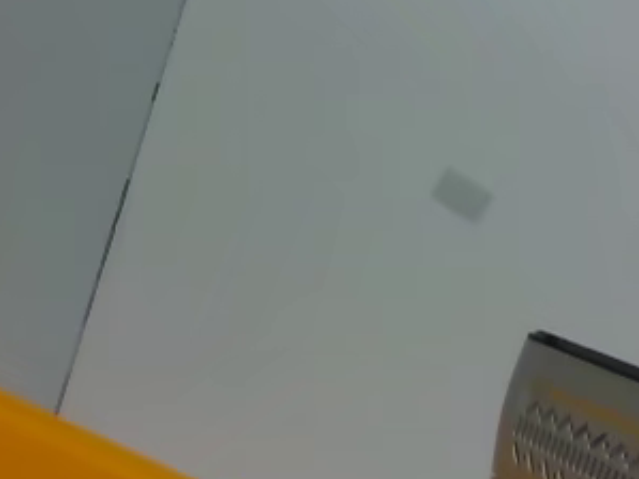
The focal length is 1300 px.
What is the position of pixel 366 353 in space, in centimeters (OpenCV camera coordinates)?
(2.7, 6.8, 78.7)

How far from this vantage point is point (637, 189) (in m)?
0.75

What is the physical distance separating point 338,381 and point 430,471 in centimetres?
7.3

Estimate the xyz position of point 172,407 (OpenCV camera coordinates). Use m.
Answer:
(-0.092, 0.105, 0.817)

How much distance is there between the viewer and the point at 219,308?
809mm

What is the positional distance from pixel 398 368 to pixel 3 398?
298mm

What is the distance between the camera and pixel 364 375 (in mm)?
788

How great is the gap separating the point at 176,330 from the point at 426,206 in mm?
174

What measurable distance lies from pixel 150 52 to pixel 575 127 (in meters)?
0.25

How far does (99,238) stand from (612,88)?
1.035 feet

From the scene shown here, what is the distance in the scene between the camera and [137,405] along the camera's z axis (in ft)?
2.70

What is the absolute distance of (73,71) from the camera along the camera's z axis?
701mm

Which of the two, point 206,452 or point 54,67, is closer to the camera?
point 54,67

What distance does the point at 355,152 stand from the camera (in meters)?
0.79

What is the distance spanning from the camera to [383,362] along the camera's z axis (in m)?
0.79

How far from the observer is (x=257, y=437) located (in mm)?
804

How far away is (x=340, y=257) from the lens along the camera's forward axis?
79.0 cm

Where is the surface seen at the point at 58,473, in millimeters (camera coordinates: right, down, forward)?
(-105, 95, 525)

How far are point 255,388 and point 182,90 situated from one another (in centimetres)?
19.0

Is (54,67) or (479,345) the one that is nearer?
(54,67)

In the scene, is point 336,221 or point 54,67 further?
point 336,221
